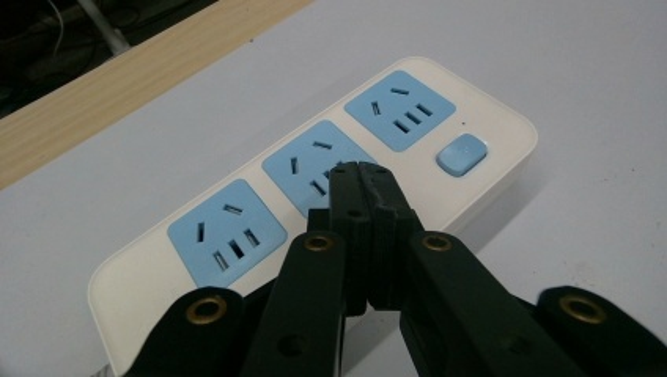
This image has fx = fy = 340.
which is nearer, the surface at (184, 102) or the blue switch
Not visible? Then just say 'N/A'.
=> the blue switch
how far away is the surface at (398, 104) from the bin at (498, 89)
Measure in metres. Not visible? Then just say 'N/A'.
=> N/A
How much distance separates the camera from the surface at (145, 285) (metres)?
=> 0.114 metres
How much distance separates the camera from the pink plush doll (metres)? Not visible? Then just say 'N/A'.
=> N/A
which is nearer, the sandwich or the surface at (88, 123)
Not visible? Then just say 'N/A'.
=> N/A
